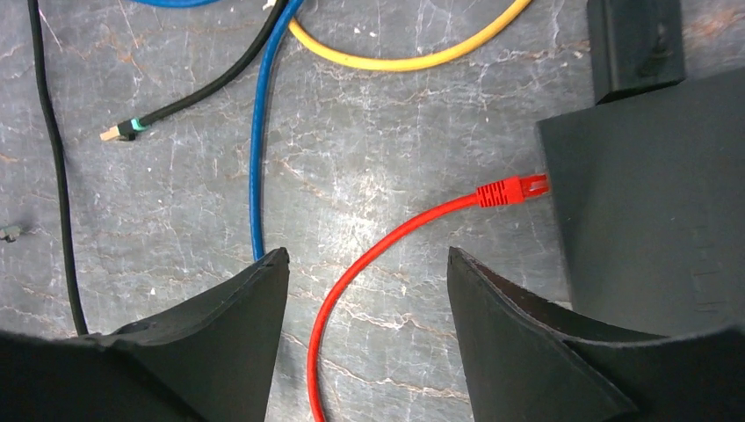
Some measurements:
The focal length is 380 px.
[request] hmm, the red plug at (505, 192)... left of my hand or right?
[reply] Right
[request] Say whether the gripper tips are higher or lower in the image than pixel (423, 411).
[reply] Higher
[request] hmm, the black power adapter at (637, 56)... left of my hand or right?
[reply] Right
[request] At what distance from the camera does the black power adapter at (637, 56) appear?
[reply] 147mm
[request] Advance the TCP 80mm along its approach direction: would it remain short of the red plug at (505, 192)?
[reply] No
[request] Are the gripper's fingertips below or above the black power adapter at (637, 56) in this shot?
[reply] Below
